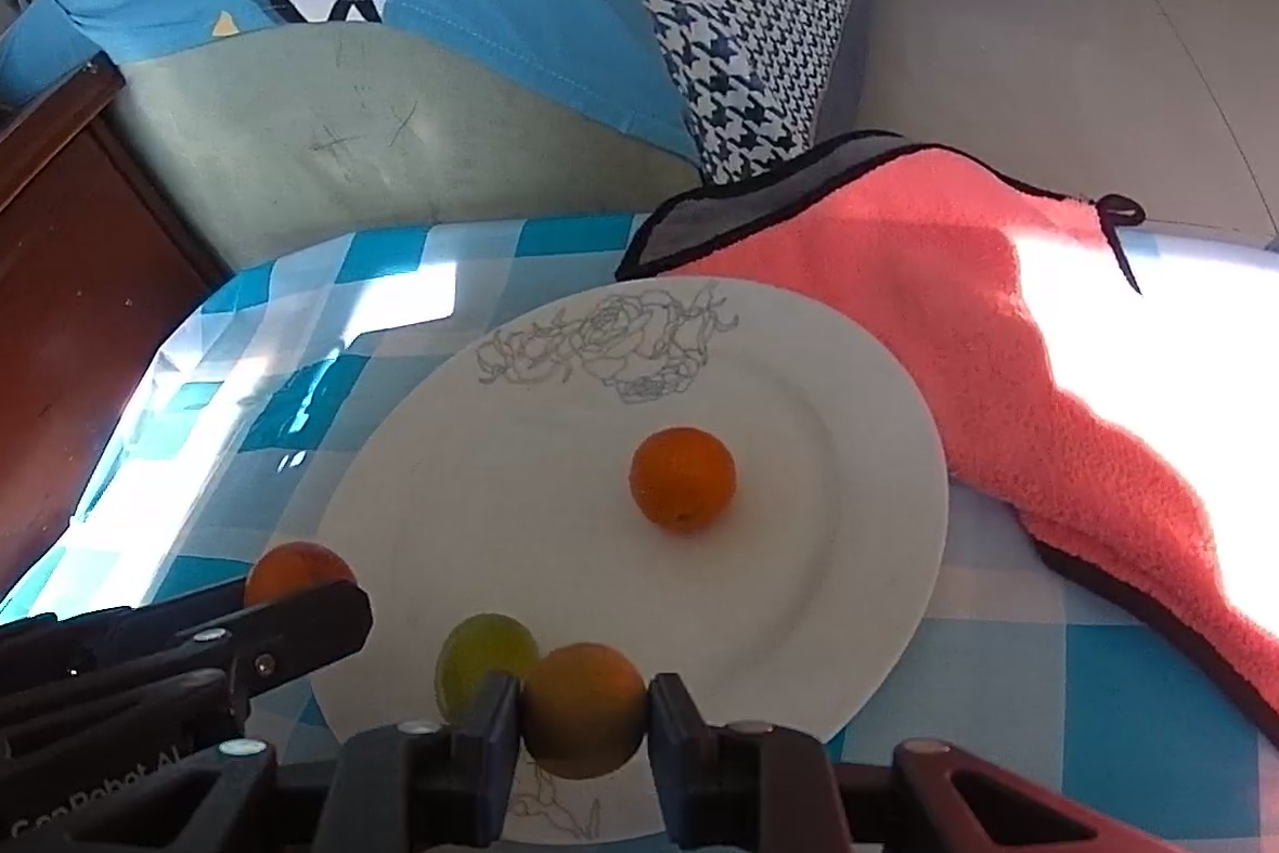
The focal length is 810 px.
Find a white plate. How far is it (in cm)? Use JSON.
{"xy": [490, 494], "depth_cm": 27.1}
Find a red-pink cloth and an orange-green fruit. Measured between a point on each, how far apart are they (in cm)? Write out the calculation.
Red-pink cloth: at (1062, 382), depth ≈ 19.2 cm
Orange-green fruit: at (586, 690), depth ≈ 13.3 cm
Offset across the image ≈ 14.7 cm
Depth offset = 19.2 − 13.3 = 5.9 cm
Distance = √(offset across the image² + depth offset²) = √(14.7² + 5.9²) = 15.8 cm
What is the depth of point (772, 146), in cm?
44.2
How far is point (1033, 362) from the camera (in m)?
0.194
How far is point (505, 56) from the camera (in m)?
0.307
